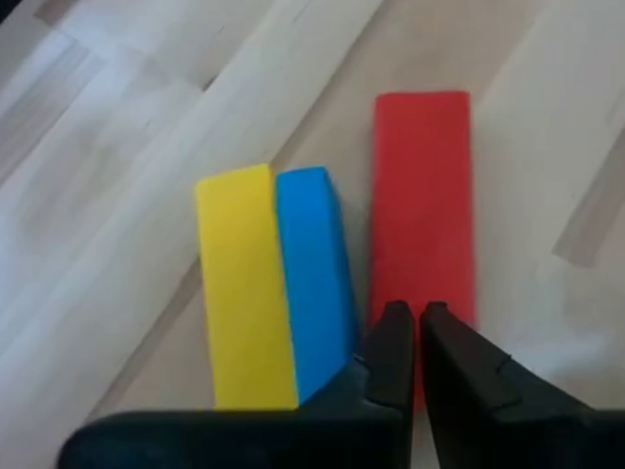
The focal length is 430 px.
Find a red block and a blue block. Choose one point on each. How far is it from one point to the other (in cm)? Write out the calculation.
Red block: at (422, 251), depth ≈ 12.1 cm
Blue block: at (318, 289), depth ≈ 11.2 cm
Difference across the image ≈ 2.9 cm
Depth difference = 12.1 - 11.2 = 0.9 cm
Total distance = √(difference across the image² + depth difference²) = √(2.9² + 0.9²) = 3.0 cm
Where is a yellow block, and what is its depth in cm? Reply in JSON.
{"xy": [235, 195], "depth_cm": 12.7}
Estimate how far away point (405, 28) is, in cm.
15.6
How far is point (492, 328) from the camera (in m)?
0.13
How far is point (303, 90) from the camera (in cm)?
15.4
